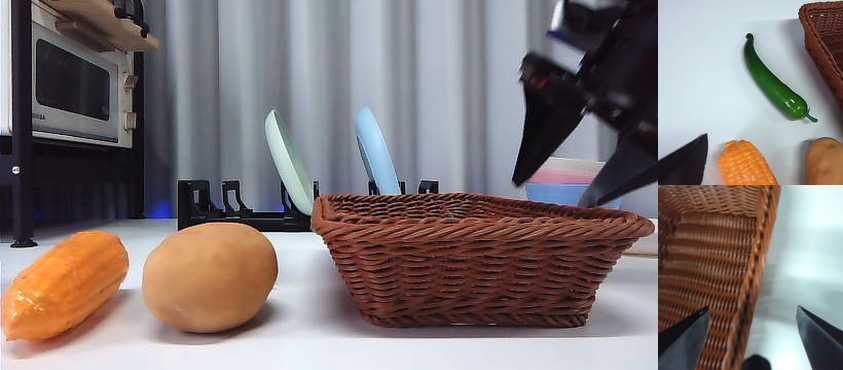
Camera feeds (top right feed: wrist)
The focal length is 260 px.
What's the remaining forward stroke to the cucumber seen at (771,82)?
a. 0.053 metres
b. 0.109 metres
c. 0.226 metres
c
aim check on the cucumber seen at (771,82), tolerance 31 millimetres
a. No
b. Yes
a
